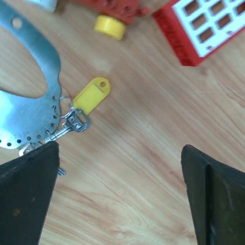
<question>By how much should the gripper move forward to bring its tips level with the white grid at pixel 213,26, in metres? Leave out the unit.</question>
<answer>0.117</answer>
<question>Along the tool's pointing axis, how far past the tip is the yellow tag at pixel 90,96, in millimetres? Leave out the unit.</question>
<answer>84</answer>
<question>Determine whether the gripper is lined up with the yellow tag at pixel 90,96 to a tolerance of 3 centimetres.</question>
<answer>nope</answer>
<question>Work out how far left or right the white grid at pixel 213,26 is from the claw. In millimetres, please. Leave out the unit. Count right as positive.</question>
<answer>85</answer>
